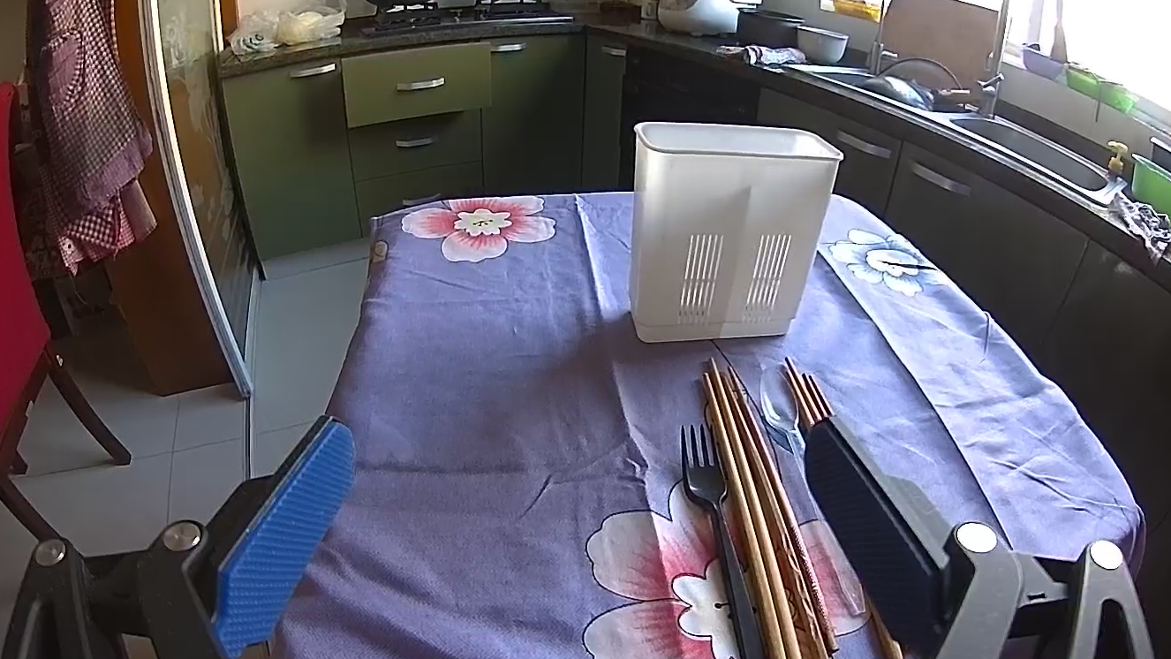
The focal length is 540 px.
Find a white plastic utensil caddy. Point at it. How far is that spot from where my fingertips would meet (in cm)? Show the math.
Where the fingertips would meet: at (576, 414), depth ≈ 13.1 cm
White plastic utensil caddy: at (731, 201), depth ≈ 35.0 cm
Ahead = object depth - fingertip depth = 35.0 - 13.1 = 21.9 cm
Right of the fingertips ≈ 10.3 cm
Down from the fingertips ≈ -8.2 cm
Distance = sqrt(ahead^2 + right^2 + down^2) = sqrt(21.9^2 + 10.3^2 + (-8.2)^2) = 25.6 cm
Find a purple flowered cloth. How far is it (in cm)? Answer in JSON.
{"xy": [505, 636], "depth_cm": 21.6}
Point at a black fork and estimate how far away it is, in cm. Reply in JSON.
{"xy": [706, 485], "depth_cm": 29.4}
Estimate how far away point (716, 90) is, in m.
1.294
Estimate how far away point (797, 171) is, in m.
0.341
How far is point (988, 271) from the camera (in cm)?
72.5
